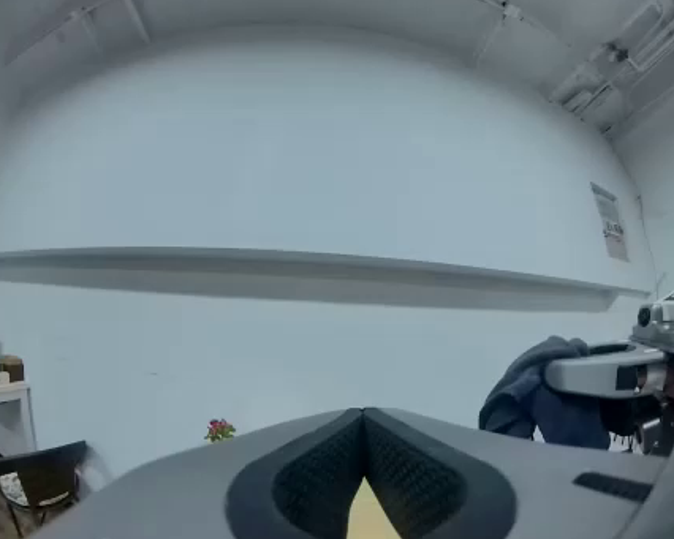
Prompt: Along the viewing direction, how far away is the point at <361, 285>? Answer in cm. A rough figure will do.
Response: The point at <361, 285> sits about 100 centimetres away.

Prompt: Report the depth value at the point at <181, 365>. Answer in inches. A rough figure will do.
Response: 35 inches.

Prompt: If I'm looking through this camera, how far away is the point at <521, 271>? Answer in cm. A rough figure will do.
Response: 91 centimetres or so.

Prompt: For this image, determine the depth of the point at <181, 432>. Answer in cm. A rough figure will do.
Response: The point at <181, 432> sits about 81 centimetres away.

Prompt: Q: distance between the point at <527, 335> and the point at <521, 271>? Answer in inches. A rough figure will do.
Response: Close to 15 inches.

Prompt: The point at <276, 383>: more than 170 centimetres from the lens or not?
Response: Nope.

